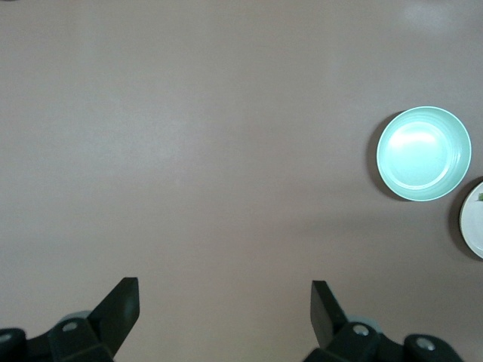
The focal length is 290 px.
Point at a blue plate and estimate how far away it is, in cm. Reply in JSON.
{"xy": [425, 143], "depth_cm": 62.6}
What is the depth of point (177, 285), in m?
0.660
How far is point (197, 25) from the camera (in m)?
0.609
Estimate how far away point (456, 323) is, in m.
0.667
